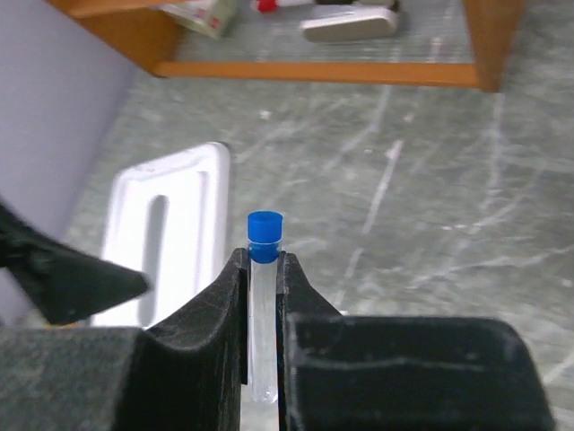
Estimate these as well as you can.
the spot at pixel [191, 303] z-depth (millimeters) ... 96
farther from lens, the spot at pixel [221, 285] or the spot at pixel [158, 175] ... spot at pixel [158, 175]
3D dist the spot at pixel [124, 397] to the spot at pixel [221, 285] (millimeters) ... 71
